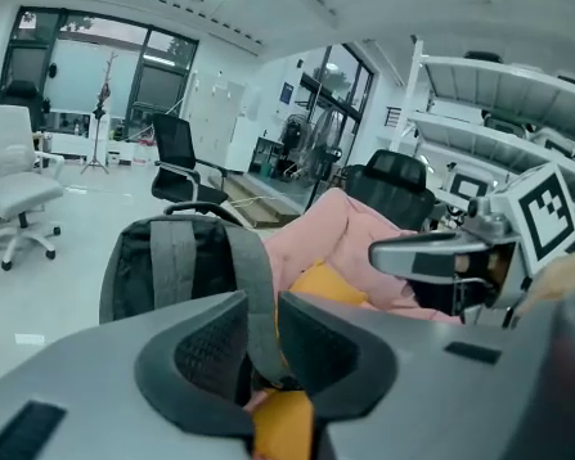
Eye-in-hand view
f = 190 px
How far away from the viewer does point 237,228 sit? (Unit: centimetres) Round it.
37 centimetres

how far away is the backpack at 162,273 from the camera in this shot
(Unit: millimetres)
267 millimetres

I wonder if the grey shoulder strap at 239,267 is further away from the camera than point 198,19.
no

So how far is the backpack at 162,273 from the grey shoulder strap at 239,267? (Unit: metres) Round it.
0.12 metres

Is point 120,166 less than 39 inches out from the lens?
no

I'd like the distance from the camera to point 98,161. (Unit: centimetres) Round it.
199 centimetres

